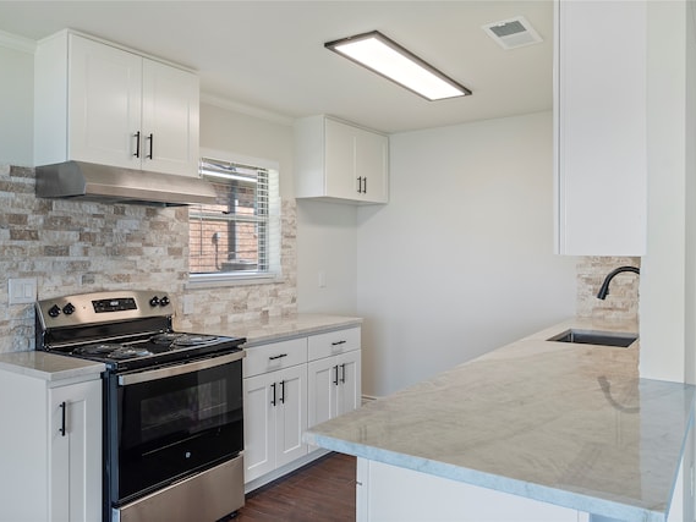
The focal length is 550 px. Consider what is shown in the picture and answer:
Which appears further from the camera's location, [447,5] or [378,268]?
[378,268]

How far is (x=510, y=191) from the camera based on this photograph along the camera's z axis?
416 cm

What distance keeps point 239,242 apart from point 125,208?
0.94 m

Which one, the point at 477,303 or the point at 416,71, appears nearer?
the point at 416,71

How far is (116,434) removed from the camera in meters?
2.33

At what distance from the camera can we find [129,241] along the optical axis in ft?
10.1

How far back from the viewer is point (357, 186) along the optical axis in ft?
14.4

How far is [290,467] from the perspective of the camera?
11.5ft

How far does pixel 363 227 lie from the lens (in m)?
4.92

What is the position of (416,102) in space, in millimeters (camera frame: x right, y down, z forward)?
(458, -1062, 3690)

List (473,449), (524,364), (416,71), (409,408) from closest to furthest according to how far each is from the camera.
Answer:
(473,449) → (409,408) → (524,364) → (416,71)

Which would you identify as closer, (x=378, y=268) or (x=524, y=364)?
(x=524, y=364)

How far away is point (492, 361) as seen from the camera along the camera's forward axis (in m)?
2.15

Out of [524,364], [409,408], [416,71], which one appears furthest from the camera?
[416,71]

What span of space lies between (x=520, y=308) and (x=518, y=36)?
2162mm

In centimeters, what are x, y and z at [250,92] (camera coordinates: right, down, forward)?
(-61, -105, 345)

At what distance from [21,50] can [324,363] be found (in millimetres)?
2382

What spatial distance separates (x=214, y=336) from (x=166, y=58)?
147 centimetres

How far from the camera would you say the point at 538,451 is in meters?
1.18

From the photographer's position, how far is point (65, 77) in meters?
2.52

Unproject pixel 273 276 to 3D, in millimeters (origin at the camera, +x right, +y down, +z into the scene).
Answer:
(-545, 117, 4061)

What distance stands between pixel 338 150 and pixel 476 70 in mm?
1375

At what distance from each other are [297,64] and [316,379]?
191cm
